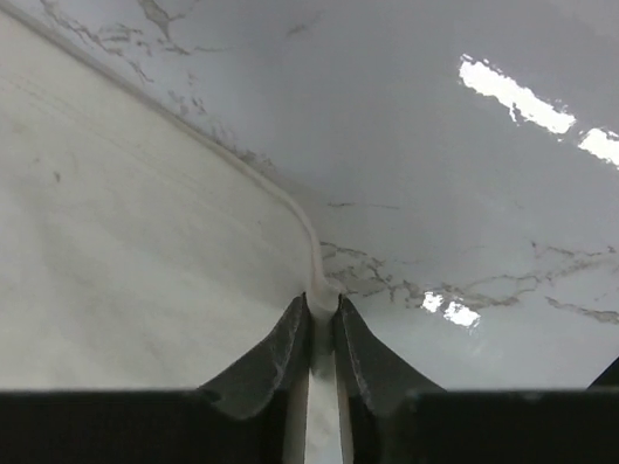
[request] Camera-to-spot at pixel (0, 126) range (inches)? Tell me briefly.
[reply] The depth is 5.8in.
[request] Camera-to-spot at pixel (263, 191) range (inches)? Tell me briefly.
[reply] The depth is 5.5in.
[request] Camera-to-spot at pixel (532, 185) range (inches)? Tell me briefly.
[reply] The depth is 5.0in.
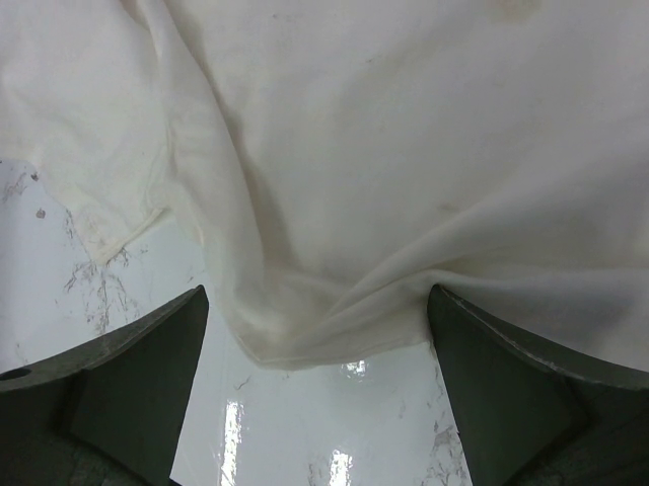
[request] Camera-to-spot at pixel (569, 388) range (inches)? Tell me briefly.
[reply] The depth is 2.6in.
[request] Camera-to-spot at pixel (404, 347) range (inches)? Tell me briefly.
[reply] The depth is 6.3in.
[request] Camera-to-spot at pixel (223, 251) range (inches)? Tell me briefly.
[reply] The depth is 7.0in.
